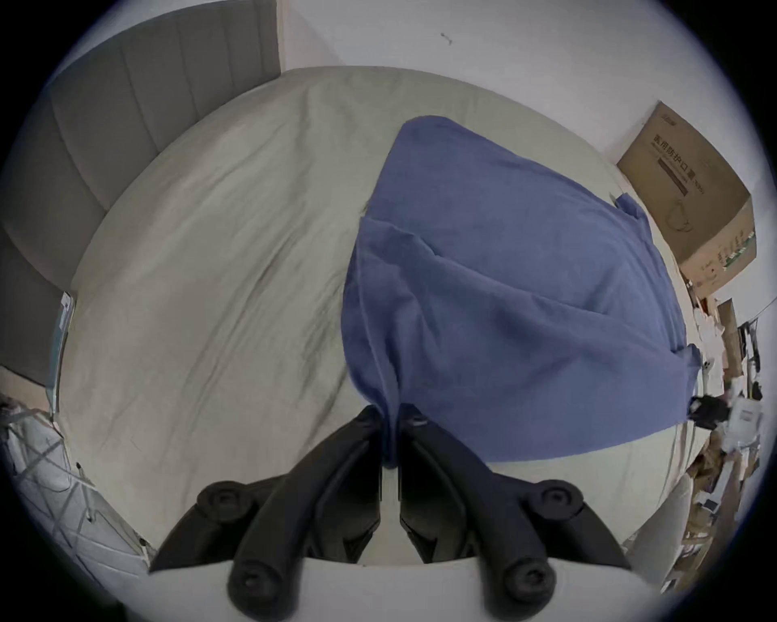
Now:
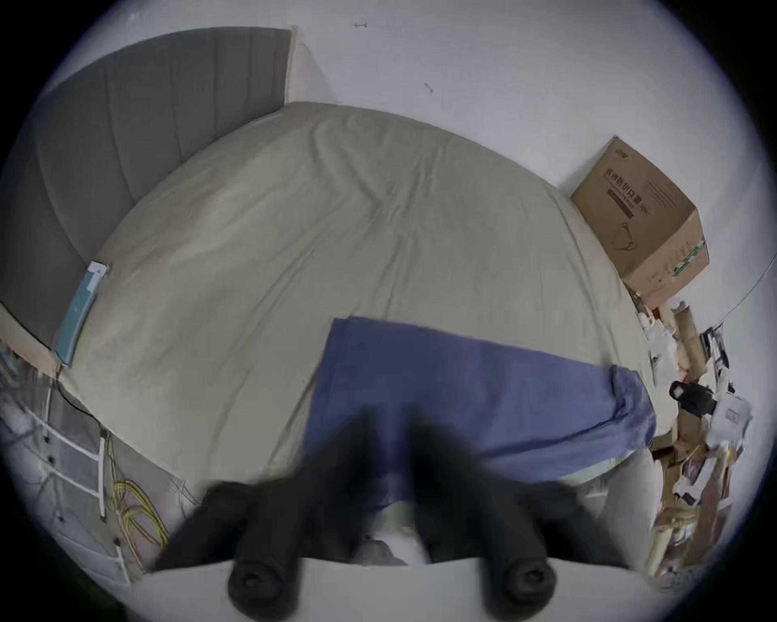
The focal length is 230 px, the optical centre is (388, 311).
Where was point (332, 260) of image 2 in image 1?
[310, 267]
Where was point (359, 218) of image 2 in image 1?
[360, 188]
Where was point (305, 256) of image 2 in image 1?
[267, 263]
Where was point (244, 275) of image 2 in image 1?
[184, 307]
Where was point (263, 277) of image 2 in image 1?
[206, 310]
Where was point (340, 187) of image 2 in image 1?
[333, 146]
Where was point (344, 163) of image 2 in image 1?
[342, 117]
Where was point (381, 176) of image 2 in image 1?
[395, 127]
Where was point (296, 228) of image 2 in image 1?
[259, 217]
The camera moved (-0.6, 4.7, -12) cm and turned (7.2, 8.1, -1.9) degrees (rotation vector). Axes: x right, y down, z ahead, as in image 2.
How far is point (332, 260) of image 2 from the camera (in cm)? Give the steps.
Match in image 1: (310, 267)
Lens distortion: small
Corrected for the turn = (310, 267) rotated by (-7.2, -8.1, 1.9) degrees = (274, 292)
Disparity in x = 274 - 332 = -58 px
Pixels from centre = 274 - 388 = -114 px
Depth = (focal length × move right - pixels from centre × move ahead) / disparity = (230 × (-0.6) - (-114) × (-12)) / (-58) = (-138 - 1368) / (-58) = -1506 / (-58) = 26.0 cm
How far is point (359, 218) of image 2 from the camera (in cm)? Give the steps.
Match in image 1: (360, 188)
Lens distortion: too large to triangulate
Depth ≈ 30.9 cm
